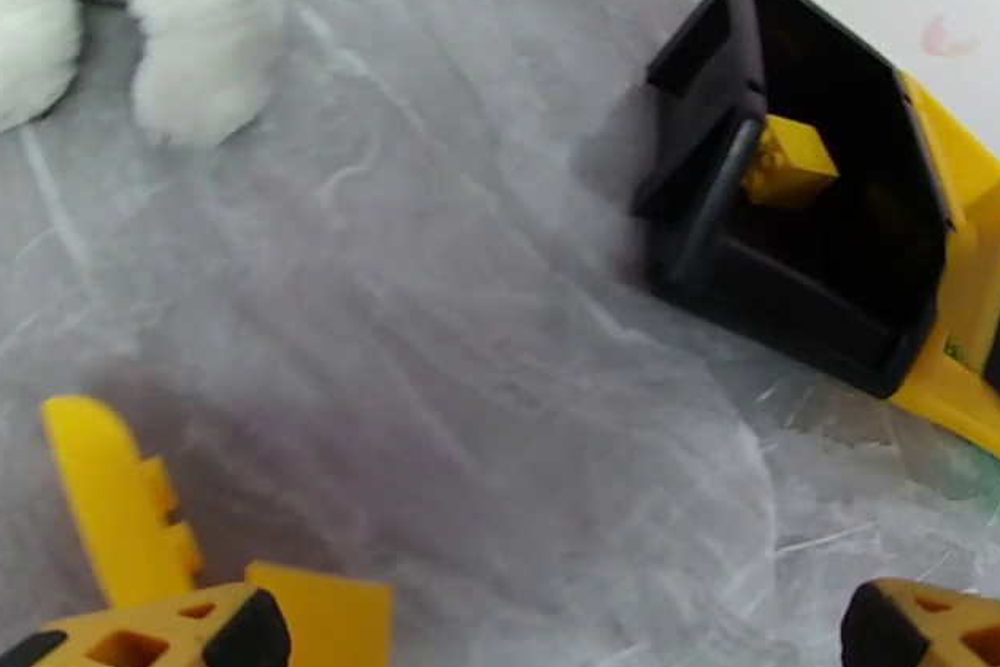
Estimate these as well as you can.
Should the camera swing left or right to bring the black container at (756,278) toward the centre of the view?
Right
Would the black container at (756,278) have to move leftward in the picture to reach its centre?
Yes
